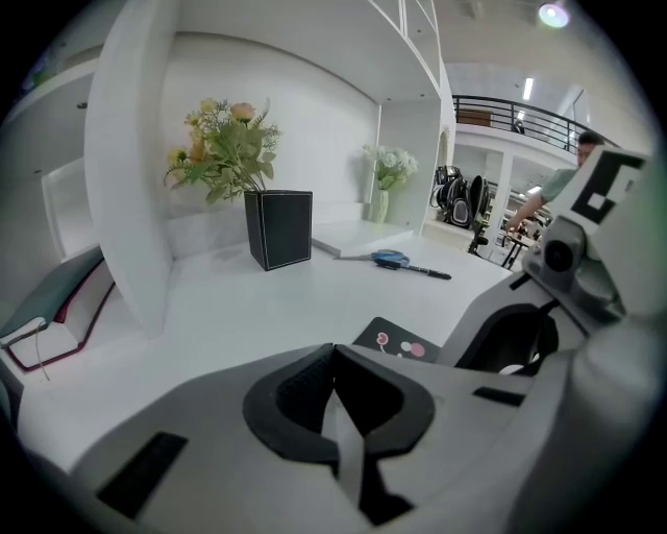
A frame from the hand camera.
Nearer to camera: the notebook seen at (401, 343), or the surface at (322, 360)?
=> the surface at (322, 360)
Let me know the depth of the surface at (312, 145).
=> 38.0 cm
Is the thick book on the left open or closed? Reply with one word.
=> Closed
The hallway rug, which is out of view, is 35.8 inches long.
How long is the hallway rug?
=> The hallway rug is 35.8 inches long.
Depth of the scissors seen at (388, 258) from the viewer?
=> 30.6 cm
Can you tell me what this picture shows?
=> A gripper reaches over a white desk with shelving that holds potted flowers, a small vase, a pen, scissors and a thick book, with a person and a railed upper level in the background.
